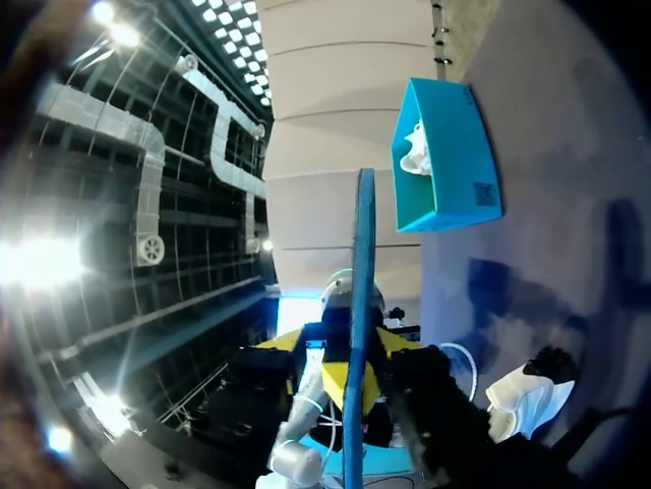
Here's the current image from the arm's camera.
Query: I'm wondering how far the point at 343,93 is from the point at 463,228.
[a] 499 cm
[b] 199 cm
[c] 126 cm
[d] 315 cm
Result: b
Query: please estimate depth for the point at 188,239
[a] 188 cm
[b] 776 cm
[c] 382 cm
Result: c
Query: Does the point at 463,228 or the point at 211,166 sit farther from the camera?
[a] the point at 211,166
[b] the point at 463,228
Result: a
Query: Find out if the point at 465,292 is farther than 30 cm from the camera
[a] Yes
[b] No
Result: a
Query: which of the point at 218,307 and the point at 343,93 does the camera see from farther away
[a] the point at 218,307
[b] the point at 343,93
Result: a
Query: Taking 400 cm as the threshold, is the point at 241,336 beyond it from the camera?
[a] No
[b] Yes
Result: b
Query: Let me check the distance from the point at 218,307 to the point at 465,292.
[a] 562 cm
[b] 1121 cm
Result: a
